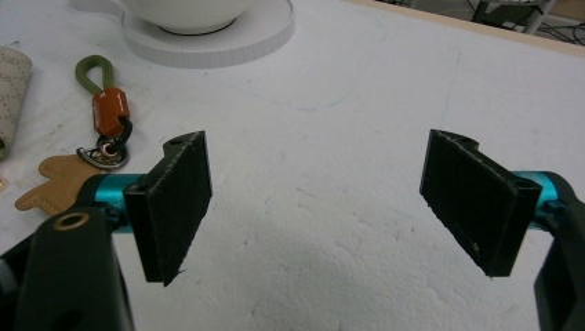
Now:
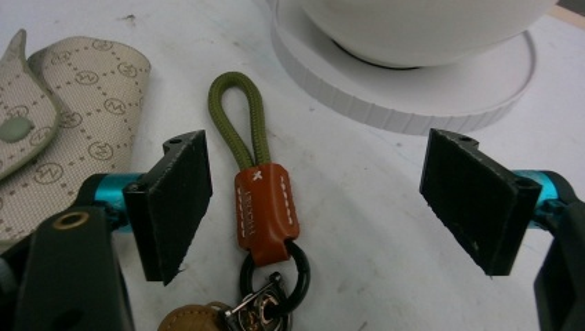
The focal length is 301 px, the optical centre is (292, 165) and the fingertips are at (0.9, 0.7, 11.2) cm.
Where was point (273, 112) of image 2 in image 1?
[123, 74]
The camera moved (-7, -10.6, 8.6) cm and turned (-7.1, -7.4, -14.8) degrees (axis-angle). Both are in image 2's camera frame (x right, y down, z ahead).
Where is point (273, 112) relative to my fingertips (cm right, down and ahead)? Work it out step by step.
Same point in image 1: (123, 74)
Lens distortion: small
Corrected for the turn = (123, 74) rotated by (7.1, 7.4, 14.8) degrees = (196, 2)
Shift in y = 2 - 112 = -110 px
Pixels from centre = 2 - 165 = -163 px
Depth = (focal length · move down - pixels from centre · move ahead) / shift = (301 · (-10.6) - (-163) · 8.6) / (-110) = (-3190.6 - (-1401.8)) / (-110) = -1788.8 / (-110) = 16.3 cm
Right of the camera = (x - centre x) · depth / focal length = (273 - 292) · 16.3 / 301 = -1.0 cm
Down from the camera = (y - centre y) · depth / focal length = (112 - 165) · 16.3 / 301 = -2.9 cm
From the fingertips = (right, down, depth) - fingertips = (-1.0, -2.9, 16.3) - (0.9, 0.7, 11.2) = (-1.9, -3.6, 5.1) cm
Between the fingers? no
